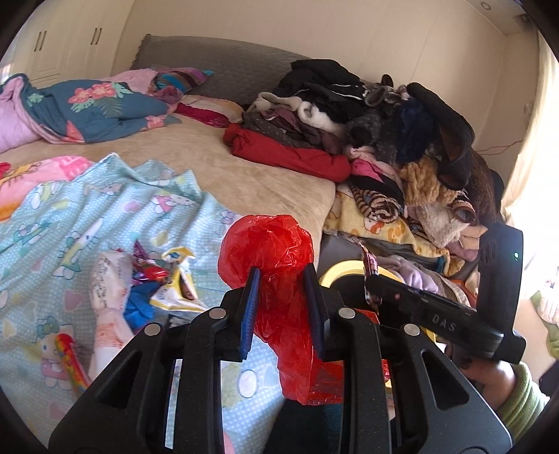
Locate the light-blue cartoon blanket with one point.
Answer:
[86,217]

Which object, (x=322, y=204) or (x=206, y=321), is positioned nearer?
(x=206, y=321)

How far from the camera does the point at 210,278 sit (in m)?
0.298

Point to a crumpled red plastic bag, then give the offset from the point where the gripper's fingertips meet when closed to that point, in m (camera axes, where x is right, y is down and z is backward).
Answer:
(268,244), offset (-0.006, -0.022, 0.008)

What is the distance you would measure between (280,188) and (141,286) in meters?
0.503

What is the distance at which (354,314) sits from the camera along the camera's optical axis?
76mm

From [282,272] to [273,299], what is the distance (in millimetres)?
16

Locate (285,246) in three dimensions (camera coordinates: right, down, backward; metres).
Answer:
(0.003, 0.014, -0.122)

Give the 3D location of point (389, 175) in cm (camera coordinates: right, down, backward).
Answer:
(48.0, -20.2, -83.3)

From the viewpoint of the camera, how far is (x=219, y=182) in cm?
56.8

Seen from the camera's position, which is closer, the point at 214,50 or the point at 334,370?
the point at 334,370

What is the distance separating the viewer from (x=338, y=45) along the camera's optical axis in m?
1.175

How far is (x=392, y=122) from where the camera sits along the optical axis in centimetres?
79.2

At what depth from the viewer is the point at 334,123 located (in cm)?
89.1

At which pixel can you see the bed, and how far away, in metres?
[245,167], 0.714 metres

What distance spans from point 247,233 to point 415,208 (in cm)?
92.7

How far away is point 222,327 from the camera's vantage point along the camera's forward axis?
0.072m

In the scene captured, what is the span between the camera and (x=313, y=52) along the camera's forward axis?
4.107ft

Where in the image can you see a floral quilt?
(86, 108)

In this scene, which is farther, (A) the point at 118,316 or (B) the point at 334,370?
(A) the point at 118,316

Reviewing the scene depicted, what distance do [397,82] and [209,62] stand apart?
4.715 feet
